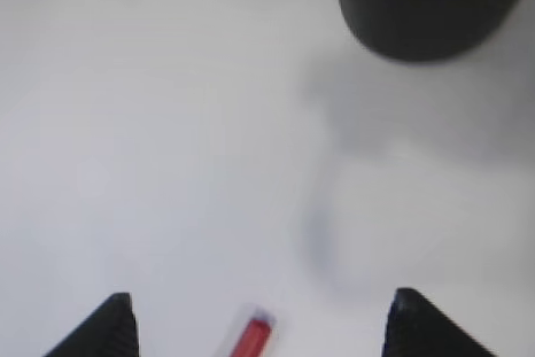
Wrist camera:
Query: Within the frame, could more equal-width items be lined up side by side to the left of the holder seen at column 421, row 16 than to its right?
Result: Yes.
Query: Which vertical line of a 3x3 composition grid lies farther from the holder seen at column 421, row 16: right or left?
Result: Left.
